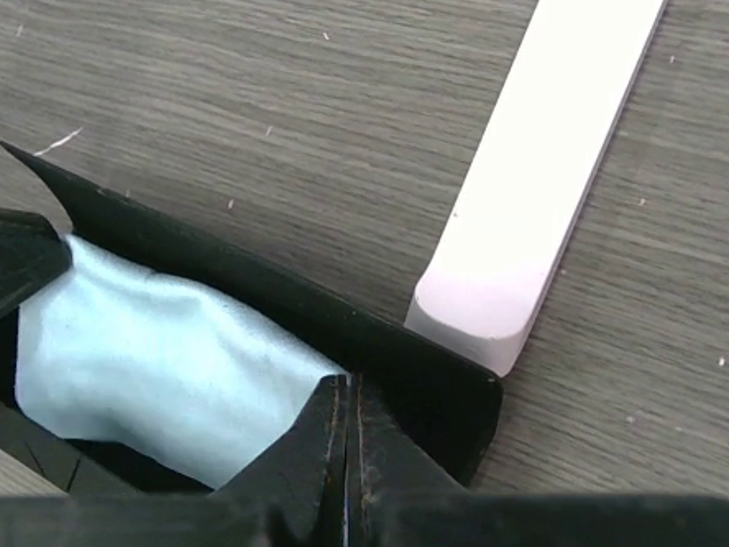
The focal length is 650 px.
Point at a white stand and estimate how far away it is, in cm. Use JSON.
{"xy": [485, 283], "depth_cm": 16.1}
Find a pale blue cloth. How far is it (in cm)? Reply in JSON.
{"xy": [142, 358], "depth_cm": 18.6}
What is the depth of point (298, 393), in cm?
16.4
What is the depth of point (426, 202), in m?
0.19
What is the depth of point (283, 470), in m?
0.09
